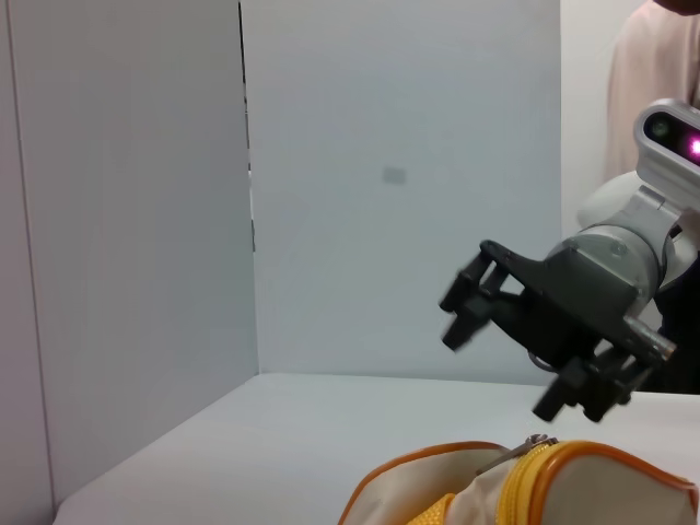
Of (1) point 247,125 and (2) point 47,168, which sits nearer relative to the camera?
(2) point 47,168

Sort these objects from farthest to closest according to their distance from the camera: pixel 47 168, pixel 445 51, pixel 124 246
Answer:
pixel 445 51 > pixel 124 246 > pixel 47 168

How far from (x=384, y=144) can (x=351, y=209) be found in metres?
0.094

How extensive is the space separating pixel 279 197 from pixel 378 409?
321mm

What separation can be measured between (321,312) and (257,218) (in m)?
0.156

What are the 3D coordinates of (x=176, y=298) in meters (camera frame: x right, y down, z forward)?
(-0.183, 0.036, 0.735)

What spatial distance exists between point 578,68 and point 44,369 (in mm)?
1572

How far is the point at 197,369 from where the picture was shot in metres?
0.778

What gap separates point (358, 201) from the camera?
87.4 cm

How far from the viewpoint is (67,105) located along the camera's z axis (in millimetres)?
575

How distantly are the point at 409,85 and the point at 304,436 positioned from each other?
0.448 m

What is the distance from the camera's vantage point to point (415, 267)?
86.3cm

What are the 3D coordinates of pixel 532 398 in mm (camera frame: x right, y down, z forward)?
(218, 153, 771)

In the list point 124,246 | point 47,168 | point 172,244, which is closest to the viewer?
point 47,168

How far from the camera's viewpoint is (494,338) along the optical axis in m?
0.844

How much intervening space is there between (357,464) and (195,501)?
0.148 metres

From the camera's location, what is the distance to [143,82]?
0.682 meters

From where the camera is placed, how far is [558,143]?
79.9cm

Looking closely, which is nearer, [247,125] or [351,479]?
[351,479]

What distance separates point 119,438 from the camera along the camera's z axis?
0.640m

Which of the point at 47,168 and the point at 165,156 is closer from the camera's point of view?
the point at 47,168

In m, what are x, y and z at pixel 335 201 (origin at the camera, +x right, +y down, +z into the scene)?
(-0.010, -0.085, 0.882)

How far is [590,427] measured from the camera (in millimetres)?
680
